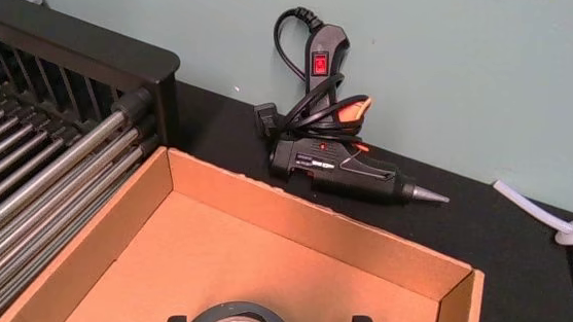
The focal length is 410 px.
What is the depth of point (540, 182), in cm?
28.0
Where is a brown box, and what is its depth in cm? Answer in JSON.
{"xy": [192, 237], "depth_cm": 26.5}
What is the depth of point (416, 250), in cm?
22.1
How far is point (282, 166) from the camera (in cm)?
28.4
